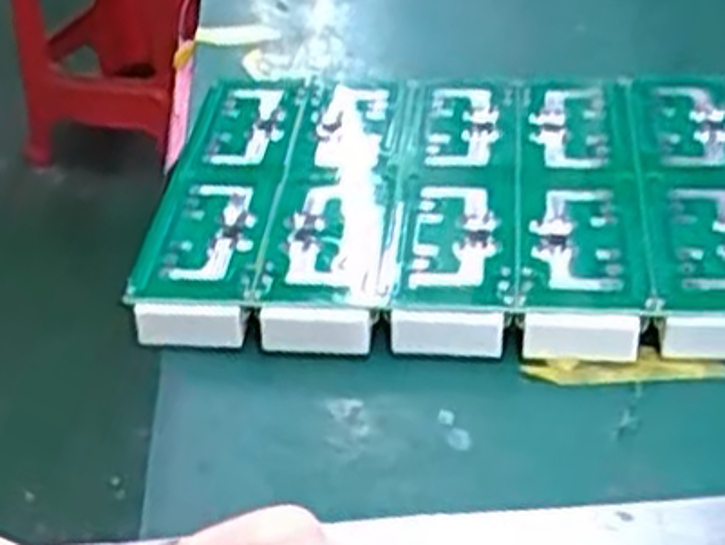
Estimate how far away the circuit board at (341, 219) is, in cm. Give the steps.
Opposite edges: (341, 83), (317, 353)
Actual size: about 6.4 cm
Size in pixels = sqrt((341 - 317)^2 + (353 - 83)^2) = 271 px
Focal length: about 1300 px
Depth = focal length * actual size / size in pixels = 1300 * 6.4 / 271 = 30.7 cm
